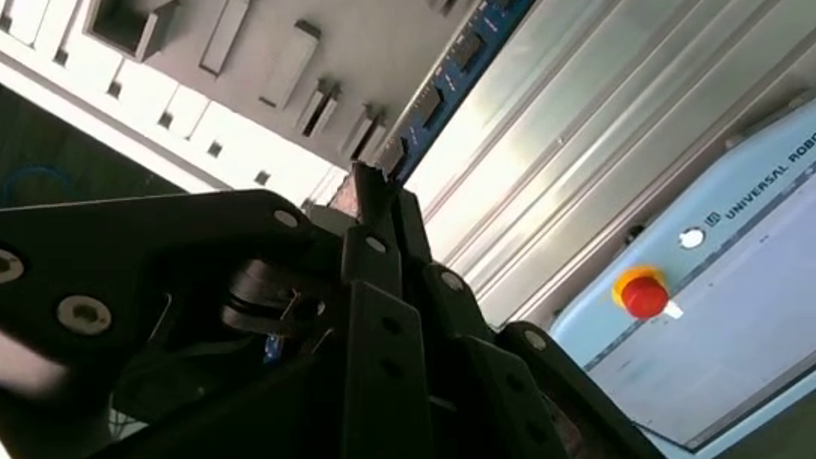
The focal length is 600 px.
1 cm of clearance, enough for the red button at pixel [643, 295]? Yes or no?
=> no
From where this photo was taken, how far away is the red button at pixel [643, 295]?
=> 40.8 cm
